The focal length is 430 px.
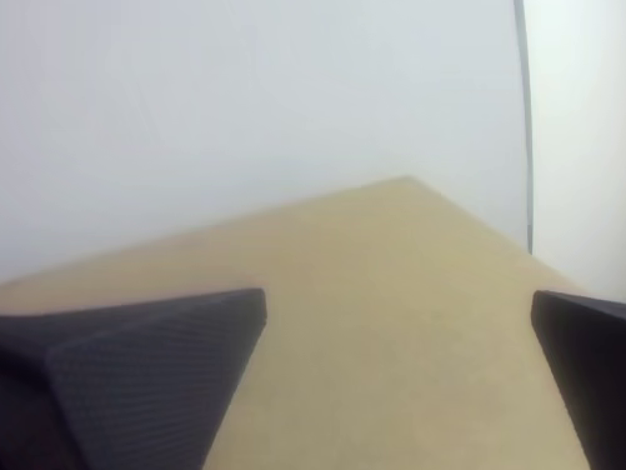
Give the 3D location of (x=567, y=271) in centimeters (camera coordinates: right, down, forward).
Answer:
(59.9, 10.1, 89.2)

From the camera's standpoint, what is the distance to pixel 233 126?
0.629 meters

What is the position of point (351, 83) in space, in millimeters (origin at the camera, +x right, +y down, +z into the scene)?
(55, -235, 636)

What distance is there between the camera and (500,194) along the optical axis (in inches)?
30.23

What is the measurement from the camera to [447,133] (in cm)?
69.9

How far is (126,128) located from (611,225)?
1.064 m

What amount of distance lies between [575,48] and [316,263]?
694 millimetres

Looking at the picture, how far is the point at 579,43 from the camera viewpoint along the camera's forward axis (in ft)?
2.211

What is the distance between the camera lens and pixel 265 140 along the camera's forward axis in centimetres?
64.6

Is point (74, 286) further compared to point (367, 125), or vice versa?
point (367, 125)

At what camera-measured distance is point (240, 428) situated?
25.1 centimetres

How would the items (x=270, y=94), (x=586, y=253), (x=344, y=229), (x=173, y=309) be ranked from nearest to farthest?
(x=173, y=309), (x=344, y=229), (x=270, y=94), (x=586, y=253)

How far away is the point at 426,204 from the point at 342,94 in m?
0.253

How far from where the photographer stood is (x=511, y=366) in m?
0.239

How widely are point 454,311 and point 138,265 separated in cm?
37.7

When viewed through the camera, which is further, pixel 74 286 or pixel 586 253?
pixel 586 253

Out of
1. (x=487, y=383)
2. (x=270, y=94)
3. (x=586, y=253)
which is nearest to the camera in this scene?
(x=487, y=383)

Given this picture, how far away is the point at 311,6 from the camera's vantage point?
579 millimetres

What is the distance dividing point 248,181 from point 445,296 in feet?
1.374

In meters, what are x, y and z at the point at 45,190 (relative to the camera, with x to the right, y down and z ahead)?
(-0.443, -0.057, 0.601)

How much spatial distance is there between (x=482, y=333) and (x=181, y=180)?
1.678 ft

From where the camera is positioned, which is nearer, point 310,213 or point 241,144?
point 310,213

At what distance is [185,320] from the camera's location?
75 mm
